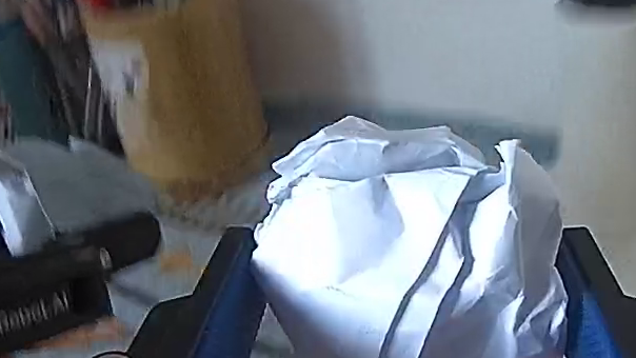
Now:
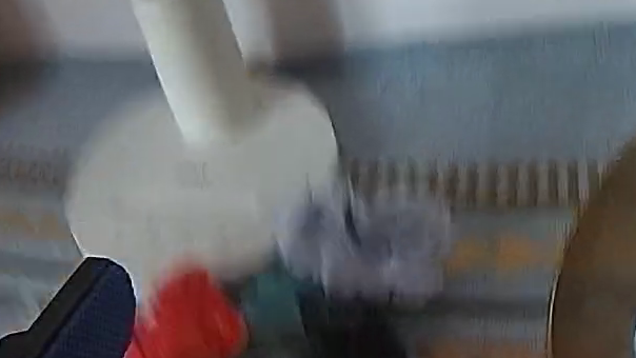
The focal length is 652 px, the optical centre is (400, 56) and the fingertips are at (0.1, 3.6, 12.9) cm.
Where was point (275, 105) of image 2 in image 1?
out of view
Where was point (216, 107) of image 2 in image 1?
[627, 191]
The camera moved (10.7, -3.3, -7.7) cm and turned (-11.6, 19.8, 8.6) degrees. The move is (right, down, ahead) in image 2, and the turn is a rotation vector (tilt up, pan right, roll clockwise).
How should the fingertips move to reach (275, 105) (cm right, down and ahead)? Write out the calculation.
Match in image 1: out of view, so can't triangulate
Estimated depth ≈ 37.6 cm
Right of the camera = (x - centre x) × depth / focal length = (275 - 400) × 37.6 / 652 = -7.2 cm
Down from the camera = (y - centre y) × depth / focal length = (105 - 56) × 37.6 / 652 = 2.8 cm
From the fingertips = (right, down, depth) - fingertips = (-7.2, 2.8, 37.6) - (0.1, 3.6, 12.9) = (-7.3, -0.8, 24.7) cm
Would the fingertips close on that exact spot? no
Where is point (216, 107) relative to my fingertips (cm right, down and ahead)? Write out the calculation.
Match in image 1: (627, 191)
Lens distortion: too large to triangulate
Estimated depth ≈ 35.0 cm
Right of the camera ≈ -10.2 cm
Down from the camera ≈ 2.9 cm
From the fingertips = (right, down, depth) - fingertips = (-10.2, 2.9, 35.0) - (0.1, 3.6, 12.9) = (-10.3, -0.7, 22.1) cm
Would the fingertips close on that exact spot? no
